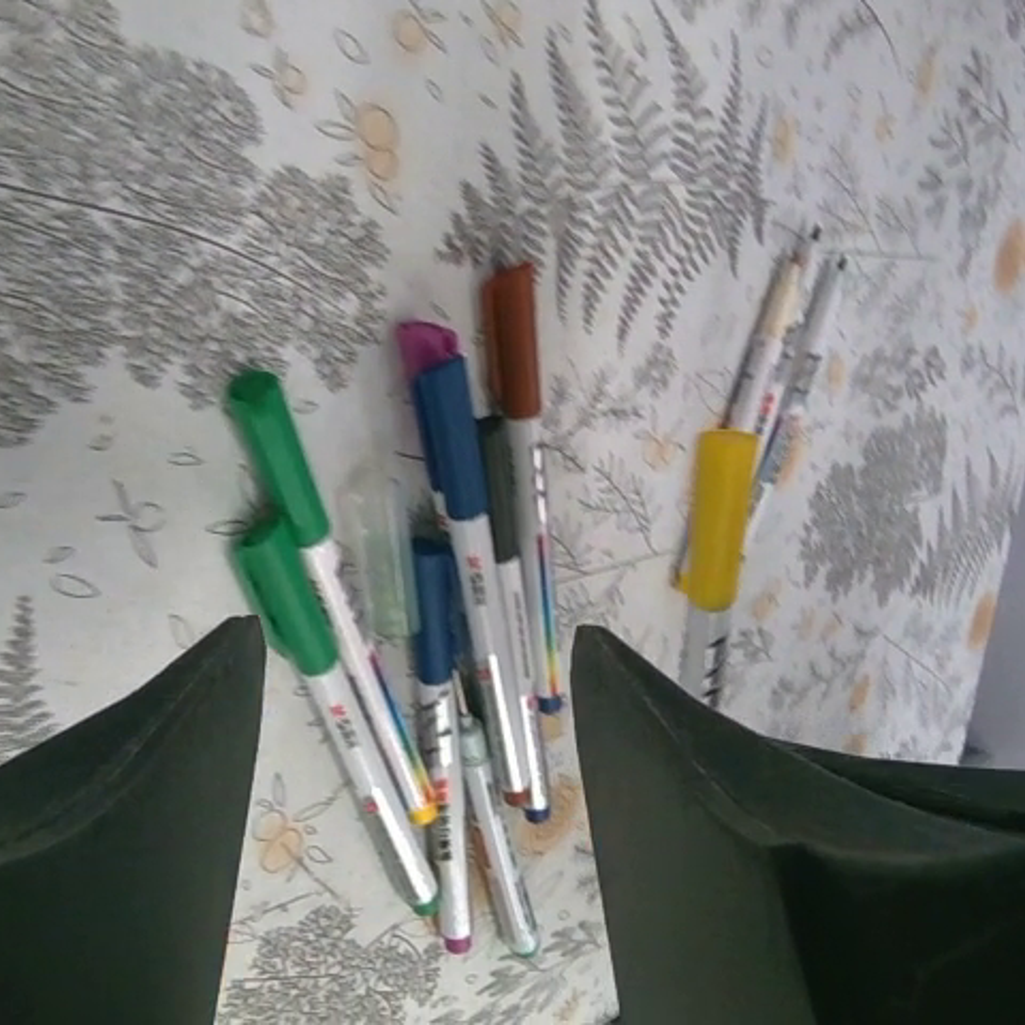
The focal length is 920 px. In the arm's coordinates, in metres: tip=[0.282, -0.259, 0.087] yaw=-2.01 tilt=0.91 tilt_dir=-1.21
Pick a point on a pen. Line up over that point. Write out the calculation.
Pen: at (270, 571)
Spot straight below the gripper: (188, 535)
Error right in the image ≈ 0.014 m
Error up in the image ≈ -0.009 m
Image right, in the arm's axes = (cos(yaw), sin(yaw)) = (cos(-2.01), sin(-2.01)) = (-0.425, -0.905)
Image up, in the arm's axes = (-sin(yaw), cos(yaw)) = (0.905, -0.425)
Move = error right × image right + error up × image up = 0.014 × (-0.425, -0.905) + (-0.009) × (0.905, -0.425) = (-0.014, -0.009) m
Target = tip + move = (0.282, -0.259) + (-0.014, -0.009) = (0.268, -0.268) m
Length of the move = √((-0.014)² + (-0.009)²) = 0.017 m
Lined up before the move (within 0.02 m)? 0.017 < 0.02, so yes
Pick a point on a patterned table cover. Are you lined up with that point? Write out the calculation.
Patterned table cover: at (69, 203)
Spot straight below the gripper: (188, 535)
Error right in the image ≈ -0.021 m
Error up in the image ≈ 0.070 m
Image right, in the arm's axes = (cos(yaw), sin(yaw)) = (cos(-2.01), sin(-2.01)) = (-0.425, -0.905)
Image up, in the arm's axes = (-sin(yaw), cos(yaw)) = (0.905, -0.425)
Move = error right × image right + error up × image up = -0.021 × (-0.425, -0.905) + 0.070 × (0.905, -0.425) = (0.072, -0.011) m
Target = tip + move = (0.282, -0.259) + (0.072, -0.011) = (0.354, -0.270) m
Length of the move = √(0.072² + (-0.011)²) = 0.073 m
Lined up (within 0.02 m)? 0.073 ≥ 0.02, so no
